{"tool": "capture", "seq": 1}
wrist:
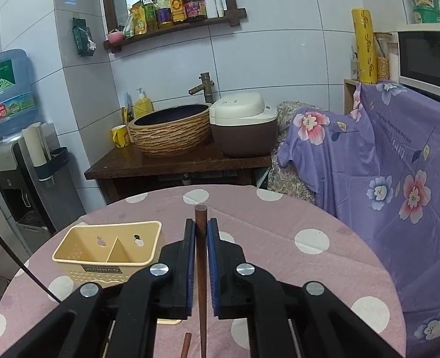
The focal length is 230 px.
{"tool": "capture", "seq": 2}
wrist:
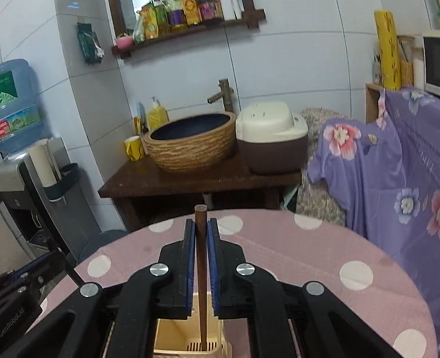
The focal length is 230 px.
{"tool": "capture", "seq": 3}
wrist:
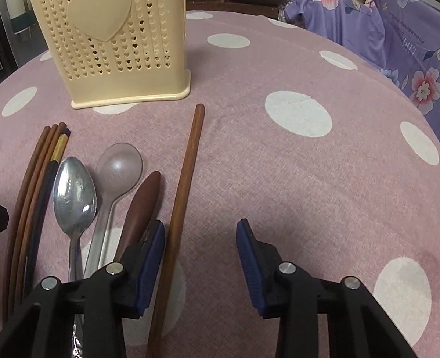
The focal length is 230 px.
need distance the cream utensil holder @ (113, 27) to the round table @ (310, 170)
Approximately 195 mm
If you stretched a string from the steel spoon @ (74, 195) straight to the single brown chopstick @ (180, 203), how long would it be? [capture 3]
Approximately 70 mm
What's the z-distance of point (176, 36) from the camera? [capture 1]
Approximately 989 mm
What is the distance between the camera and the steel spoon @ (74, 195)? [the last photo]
Approximately 122 mm
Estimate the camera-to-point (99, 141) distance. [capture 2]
Approximately 883 mm
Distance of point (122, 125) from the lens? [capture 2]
Approximately 1062 mm
